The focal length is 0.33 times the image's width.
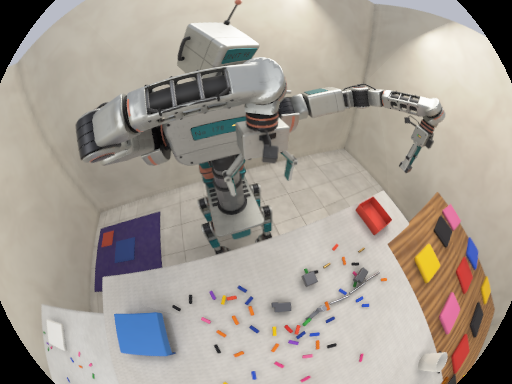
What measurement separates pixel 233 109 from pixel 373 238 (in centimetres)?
86.1

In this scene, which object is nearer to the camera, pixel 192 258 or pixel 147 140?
pixel 147 140

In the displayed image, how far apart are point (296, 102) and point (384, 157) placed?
187.6cm

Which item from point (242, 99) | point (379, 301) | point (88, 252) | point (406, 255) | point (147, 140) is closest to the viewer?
point (242, 99)

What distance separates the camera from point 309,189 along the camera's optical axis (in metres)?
1.879

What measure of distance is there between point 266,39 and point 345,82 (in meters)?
1.132

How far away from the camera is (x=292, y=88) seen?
1.477 metres

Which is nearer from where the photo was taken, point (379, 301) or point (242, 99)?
point (242, 99)

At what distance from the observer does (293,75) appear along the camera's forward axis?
4.481ft

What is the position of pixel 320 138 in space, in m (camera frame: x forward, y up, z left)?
(2.131, 0.743, -0.896)

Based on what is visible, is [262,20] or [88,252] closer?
[262,20]

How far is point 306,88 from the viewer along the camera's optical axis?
151.3 centimetres

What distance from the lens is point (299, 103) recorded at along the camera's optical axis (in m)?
0.608

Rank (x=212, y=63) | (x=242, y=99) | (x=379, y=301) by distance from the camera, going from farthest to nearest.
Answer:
(x=379, y=301), (x=212, y=63), (x=242, y=99)

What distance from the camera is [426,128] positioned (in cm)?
33.9

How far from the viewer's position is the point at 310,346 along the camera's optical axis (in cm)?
40.6

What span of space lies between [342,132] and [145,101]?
101.58 inches

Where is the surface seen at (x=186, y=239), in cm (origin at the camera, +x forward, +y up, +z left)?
(149.0, -46.2, 67.5)

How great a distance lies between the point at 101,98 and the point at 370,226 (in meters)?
2.173

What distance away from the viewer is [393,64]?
1.031 m

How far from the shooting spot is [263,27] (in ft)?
3.058

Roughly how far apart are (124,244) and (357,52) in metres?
3.467

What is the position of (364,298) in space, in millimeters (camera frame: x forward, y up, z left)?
(501, -449, -457)
